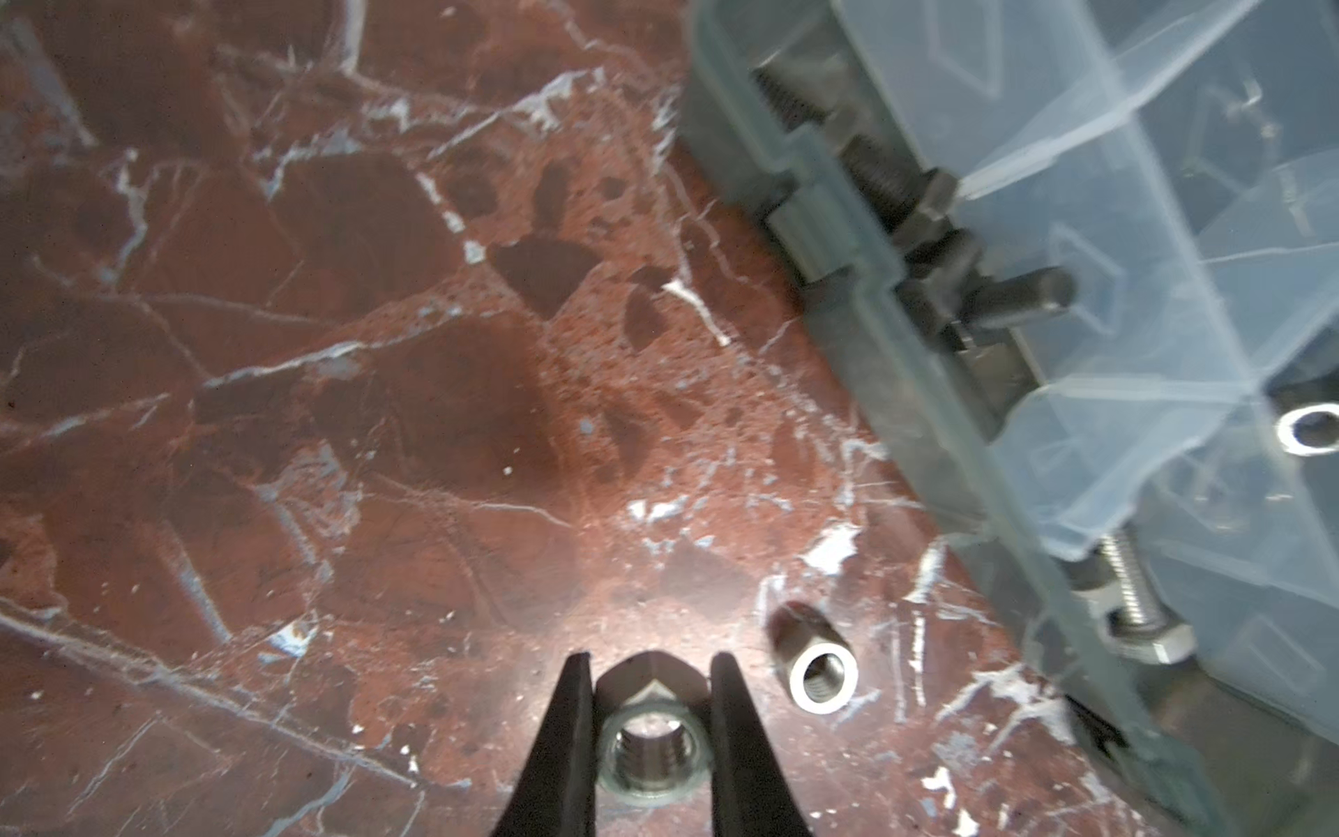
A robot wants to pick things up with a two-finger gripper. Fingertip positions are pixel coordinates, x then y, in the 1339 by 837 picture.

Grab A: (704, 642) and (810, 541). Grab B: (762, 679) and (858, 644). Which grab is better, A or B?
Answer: B

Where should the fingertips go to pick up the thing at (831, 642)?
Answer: [[758, 708], [861, 610]]

